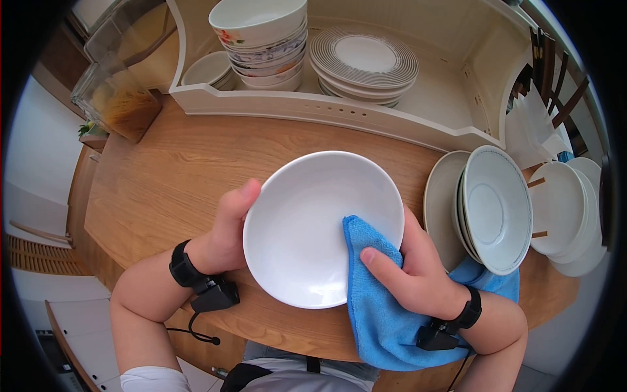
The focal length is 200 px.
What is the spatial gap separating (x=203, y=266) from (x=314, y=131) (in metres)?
0.234

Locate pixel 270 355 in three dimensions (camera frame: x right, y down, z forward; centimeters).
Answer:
(-10.1, 38.9, 38.7)

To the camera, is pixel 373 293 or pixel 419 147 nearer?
pixel 373 293

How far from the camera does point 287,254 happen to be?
0.166 m

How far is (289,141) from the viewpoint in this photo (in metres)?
0.284

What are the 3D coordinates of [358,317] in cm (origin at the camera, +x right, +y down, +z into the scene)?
(5.2, 12.4, 18.3)

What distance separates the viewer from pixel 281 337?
0.743ft

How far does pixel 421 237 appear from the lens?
17.3cm

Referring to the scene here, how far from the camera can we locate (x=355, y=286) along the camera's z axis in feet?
0.603

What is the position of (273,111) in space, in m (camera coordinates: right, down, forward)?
(-0.056, -0.135, 0.278)

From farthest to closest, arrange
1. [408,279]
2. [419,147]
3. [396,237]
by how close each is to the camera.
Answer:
[419,147] > [396,237] > [408,279]

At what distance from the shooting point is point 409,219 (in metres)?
0.182

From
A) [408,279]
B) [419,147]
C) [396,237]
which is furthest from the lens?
[419,147]

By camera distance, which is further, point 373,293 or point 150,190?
point 150,190

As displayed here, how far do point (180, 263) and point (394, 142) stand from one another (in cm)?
33.0

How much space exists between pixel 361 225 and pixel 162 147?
0.374 meters

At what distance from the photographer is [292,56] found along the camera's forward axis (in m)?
0.204

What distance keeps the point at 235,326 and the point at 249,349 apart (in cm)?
31.0

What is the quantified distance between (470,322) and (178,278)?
35.9cm

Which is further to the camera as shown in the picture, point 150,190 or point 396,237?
point 150,190

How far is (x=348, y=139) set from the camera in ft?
0.926

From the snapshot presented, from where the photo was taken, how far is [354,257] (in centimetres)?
19.8

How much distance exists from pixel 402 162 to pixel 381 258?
16.3cm
